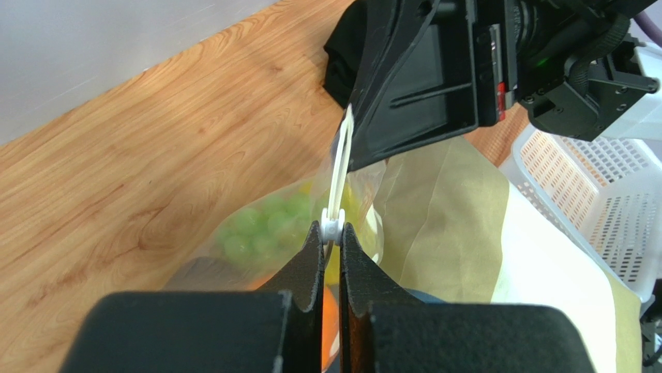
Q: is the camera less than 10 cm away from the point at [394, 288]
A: yep
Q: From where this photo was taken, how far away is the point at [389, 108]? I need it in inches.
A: 6.2 in
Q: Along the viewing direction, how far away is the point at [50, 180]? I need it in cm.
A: 31.0 cm
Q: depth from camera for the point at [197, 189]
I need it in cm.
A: 36.1 cm
